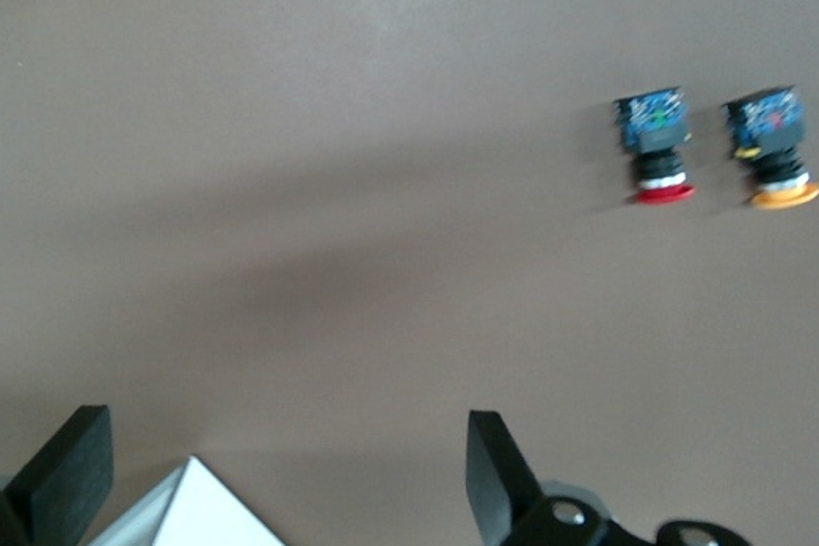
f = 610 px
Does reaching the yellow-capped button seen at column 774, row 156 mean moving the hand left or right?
I'm going with right.
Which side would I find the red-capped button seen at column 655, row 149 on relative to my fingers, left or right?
Right, that's it.
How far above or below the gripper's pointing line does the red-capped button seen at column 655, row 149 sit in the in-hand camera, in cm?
Roughly 6.8 centimeters up.
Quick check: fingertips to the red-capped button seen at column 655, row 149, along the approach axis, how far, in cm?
About 25.9 centimeters, forward only.
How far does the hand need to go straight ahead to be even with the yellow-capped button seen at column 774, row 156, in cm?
About 26.1 centimeters.
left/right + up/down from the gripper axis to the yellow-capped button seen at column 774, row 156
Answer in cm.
Move 31.9 centimeters right and 6.4 centimeters up.
